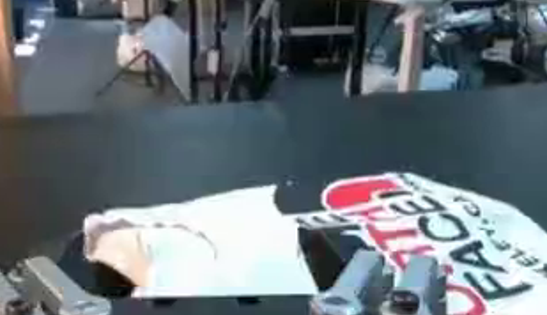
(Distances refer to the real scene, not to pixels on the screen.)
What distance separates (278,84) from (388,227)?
3.536 meters

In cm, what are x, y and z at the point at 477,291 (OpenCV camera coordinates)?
(12.1, 8.0, 38.9)

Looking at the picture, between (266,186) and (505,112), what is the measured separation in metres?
0.386

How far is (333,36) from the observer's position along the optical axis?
4421mm

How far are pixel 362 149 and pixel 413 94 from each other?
0.243 metres

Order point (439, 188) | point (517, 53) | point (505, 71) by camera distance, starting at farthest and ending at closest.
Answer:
1. point (505, 71)
2. point (517, 53)
3. point (439, 188)

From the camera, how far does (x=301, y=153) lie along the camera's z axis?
0.620 m

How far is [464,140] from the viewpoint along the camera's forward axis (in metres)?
0.677

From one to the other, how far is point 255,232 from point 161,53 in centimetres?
313.3

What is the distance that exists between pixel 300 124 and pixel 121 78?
11.565 ft

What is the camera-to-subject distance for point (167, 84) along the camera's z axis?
3.844 m

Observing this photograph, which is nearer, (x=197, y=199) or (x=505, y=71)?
(x=197, y=199)

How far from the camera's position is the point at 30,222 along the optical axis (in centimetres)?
45.3

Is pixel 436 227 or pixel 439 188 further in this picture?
pixel 439 188

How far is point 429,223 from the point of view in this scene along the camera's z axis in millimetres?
467

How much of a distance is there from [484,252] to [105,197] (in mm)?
298

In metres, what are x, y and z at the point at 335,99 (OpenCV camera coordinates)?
(0.079, -0.078, 0.805)

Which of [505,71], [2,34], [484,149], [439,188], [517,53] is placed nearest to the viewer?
[439,188]

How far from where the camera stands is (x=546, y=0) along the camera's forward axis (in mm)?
2180

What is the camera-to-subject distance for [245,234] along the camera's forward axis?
1.432ft

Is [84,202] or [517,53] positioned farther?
[517,53]

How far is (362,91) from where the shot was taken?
2.850 meters

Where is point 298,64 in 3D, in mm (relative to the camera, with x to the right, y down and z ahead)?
(173, -704, 4473)
